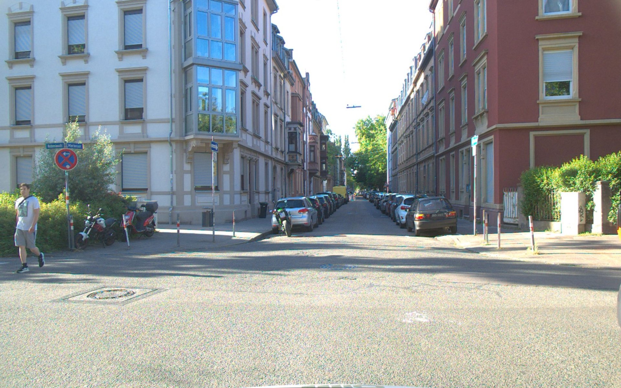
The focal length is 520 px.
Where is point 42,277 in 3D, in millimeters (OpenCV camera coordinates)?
(-5458, 1656, 10450)

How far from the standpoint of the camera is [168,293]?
8266 mm

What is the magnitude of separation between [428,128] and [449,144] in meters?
10.7

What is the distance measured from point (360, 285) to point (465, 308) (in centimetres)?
229

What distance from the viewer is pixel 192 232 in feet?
69.5

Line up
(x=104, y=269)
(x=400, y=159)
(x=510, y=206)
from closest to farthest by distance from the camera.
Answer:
1. (x=104, y=269)
2. (x=510, y=206)
3. (x=400, y=159)

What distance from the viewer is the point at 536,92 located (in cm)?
2104

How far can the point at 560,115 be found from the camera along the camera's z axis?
68.2ft

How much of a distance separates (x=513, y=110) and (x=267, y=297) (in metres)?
16.7

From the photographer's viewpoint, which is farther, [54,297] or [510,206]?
[510,206]

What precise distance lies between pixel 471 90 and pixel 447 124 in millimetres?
7576

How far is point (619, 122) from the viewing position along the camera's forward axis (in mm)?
20195

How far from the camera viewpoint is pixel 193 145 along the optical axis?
80.2 ft

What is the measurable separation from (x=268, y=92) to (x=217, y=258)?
2507 cm

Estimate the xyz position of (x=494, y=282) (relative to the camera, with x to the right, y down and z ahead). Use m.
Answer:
(3.03, 1.48, 8.87)

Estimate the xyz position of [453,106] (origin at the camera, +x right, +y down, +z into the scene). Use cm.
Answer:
(851, -498, 3229)

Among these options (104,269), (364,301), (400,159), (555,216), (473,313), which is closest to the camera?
(473,313)

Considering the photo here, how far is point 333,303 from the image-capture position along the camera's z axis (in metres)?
7.27

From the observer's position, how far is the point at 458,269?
34.7 feet

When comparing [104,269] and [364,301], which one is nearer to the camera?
[364,301]

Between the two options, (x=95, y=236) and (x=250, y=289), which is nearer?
(x=250, y=289)

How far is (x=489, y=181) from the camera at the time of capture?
24.0 m

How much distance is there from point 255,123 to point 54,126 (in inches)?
446
